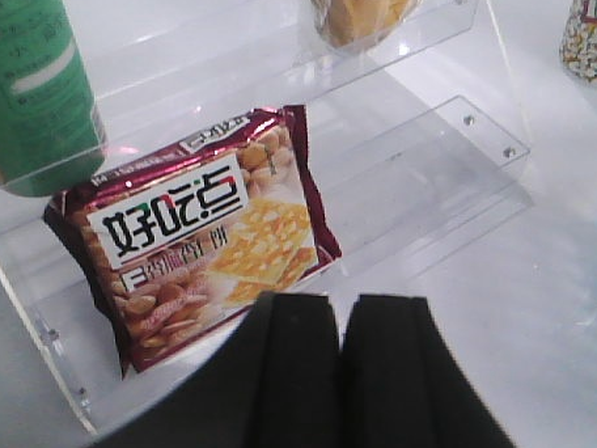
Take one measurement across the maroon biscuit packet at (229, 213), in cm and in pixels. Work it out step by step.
Physical size ≈ 13.3 cm
Opposite edges: (90, 287), (309, 172)
Size in pixels = √((309 - 90)² + (287 - 172)²) = 247 px
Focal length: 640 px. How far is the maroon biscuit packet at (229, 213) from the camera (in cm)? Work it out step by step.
Depth = focal length · physical size / size in pixels = 640 · 13.3 / 247 = 34.5 cm
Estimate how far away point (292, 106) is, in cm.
36.6
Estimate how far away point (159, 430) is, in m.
0.07
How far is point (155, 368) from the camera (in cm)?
38.2
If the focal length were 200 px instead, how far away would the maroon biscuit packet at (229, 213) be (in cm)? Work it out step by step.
Depth = focal length · physical size / size in pixels = 200 · 13.3 / 247 = 10.8 cm
